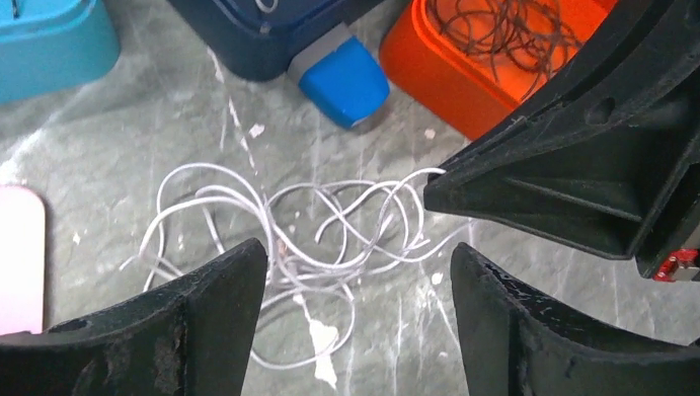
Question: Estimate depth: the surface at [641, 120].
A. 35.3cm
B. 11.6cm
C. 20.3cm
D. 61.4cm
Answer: B

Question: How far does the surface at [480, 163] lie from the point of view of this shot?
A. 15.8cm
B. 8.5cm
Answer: A

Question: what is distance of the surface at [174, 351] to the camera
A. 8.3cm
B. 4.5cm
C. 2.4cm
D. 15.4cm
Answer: A

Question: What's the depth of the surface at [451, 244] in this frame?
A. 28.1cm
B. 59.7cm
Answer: A

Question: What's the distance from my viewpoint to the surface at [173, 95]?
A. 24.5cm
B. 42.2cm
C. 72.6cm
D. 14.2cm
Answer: A

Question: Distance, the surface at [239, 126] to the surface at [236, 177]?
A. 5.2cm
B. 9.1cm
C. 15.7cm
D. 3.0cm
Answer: D

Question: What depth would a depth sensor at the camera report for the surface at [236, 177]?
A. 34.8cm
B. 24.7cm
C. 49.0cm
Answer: B

